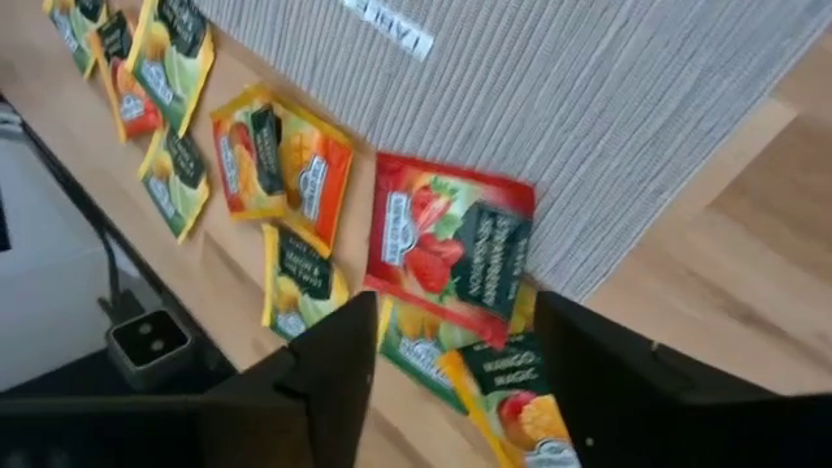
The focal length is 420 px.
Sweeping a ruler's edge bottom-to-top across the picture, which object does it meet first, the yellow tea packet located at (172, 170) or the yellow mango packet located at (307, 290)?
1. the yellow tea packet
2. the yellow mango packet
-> 2
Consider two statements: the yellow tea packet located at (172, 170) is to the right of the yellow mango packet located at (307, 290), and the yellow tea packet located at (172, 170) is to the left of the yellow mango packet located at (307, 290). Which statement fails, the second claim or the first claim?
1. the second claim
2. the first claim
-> 2
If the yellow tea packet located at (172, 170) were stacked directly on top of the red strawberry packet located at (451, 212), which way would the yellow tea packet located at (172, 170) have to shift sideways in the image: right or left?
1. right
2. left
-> 1
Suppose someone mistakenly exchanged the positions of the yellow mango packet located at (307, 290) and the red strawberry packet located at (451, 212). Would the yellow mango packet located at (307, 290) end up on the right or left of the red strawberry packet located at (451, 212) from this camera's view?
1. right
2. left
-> 1
